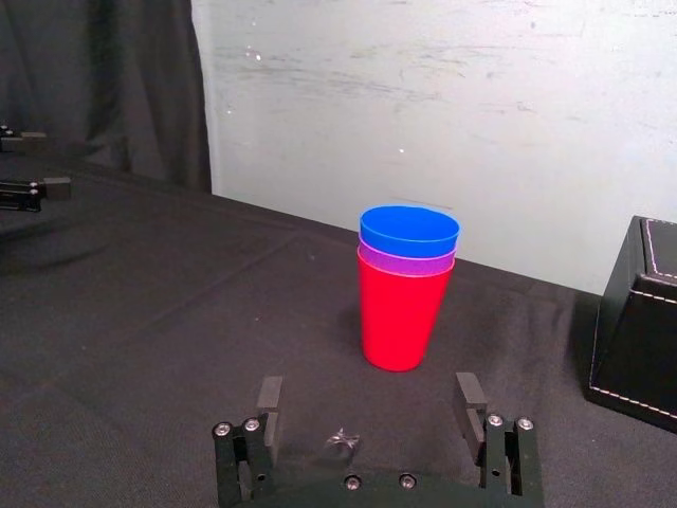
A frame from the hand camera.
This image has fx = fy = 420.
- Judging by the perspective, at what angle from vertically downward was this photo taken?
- 64°
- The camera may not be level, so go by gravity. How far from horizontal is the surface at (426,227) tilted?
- 75°
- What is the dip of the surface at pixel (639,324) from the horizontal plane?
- 88°
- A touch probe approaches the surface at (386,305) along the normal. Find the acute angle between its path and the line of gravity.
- 83°
